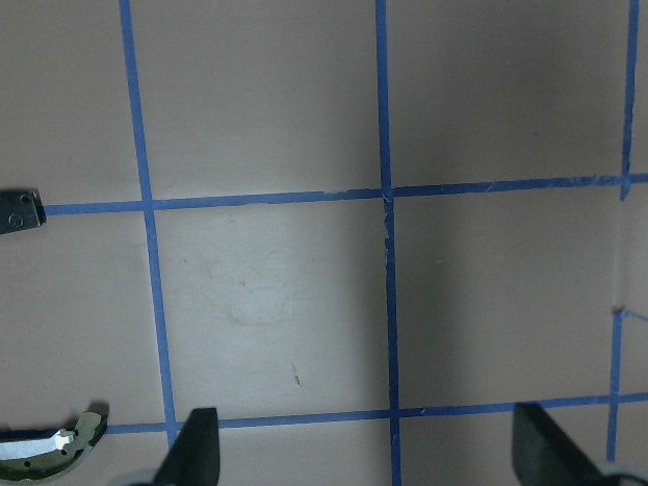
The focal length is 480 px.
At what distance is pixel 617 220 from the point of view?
1.621 feet

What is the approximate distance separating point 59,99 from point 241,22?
0.625 feet

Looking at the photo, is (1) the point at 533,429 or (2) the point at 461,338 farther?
(2) the point at 461,338

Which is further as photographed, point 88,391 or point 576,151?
point 88,391

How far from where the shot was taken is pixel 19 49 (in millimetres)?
454

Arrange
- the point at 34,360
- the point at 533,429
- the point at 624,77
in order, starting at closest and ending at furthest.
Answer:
the point at 533,429, the point at 624,77, the point at 34,360

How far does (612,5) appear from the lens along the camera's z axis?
1.502ft

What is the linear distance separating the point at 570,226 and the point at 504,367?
0.542ft

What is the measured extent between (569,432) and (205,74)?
1.780ft

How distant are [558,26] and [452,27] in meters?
0.102

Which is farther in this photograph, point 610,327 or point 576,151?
point 610,327

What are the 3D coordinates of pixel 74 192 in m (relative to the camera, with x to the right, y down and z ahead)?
(-0.248, -0.051, 0.479)

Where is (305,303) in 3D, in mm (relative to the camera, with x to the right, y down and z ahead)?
(-20, 63, 503)

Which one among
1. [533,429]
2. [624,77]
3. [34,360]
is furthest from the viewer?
[34,360]

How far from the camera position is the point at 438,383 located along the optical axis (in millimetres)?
521

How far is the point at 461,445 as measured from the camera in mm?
534

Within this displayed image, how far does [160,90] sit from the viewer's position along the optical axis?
46.4 cm

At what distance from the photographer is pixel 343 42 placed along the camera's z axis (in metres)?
0.459

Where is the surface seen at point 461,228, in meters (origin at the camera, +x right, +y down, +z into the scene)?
(0.141, -0.015, 0.493)

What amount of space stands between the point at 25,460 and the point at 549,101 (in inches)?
25.97

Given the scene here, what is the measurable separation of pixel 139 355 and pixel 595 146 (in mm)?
516

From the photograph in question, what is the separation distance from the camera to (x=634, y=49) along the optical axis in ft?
1.527

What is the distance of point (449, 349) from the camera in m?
0.515
